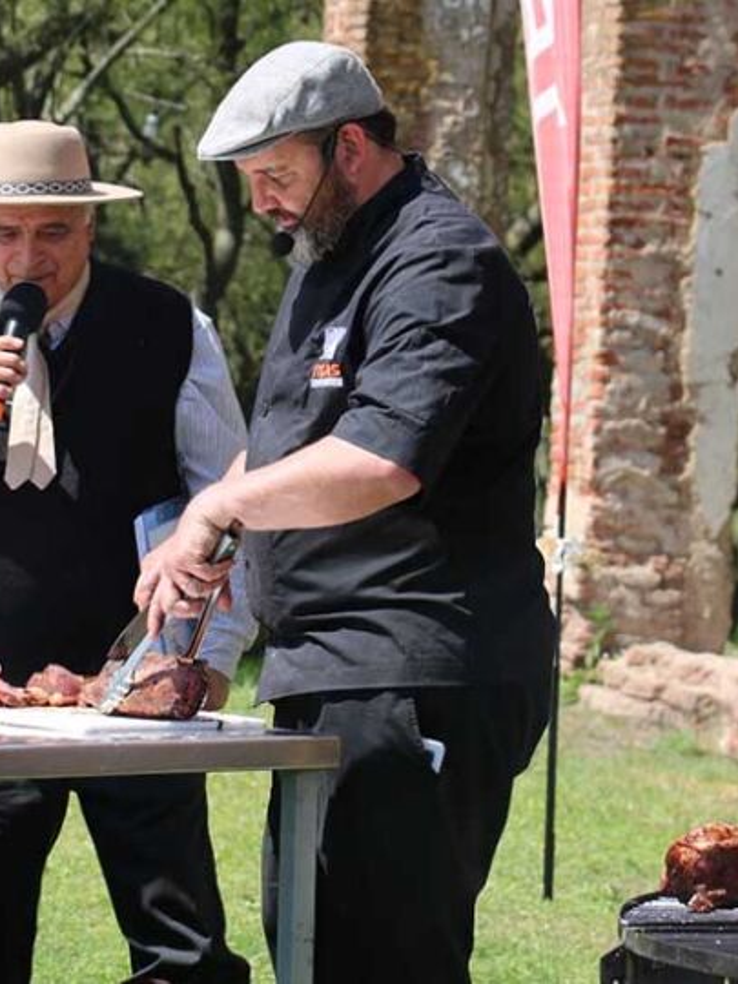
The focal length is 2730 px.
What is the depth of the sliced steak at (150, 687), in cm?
460.2
